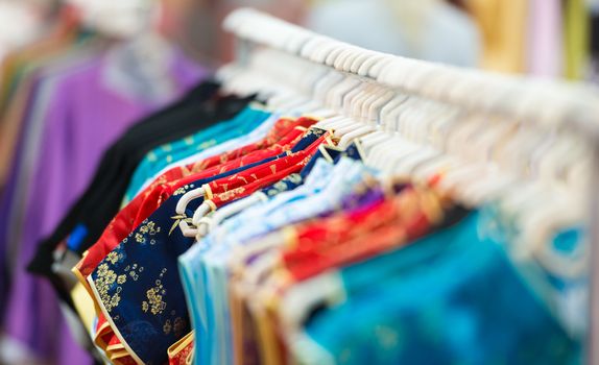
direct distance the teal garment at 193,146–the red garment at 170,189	0.19 m
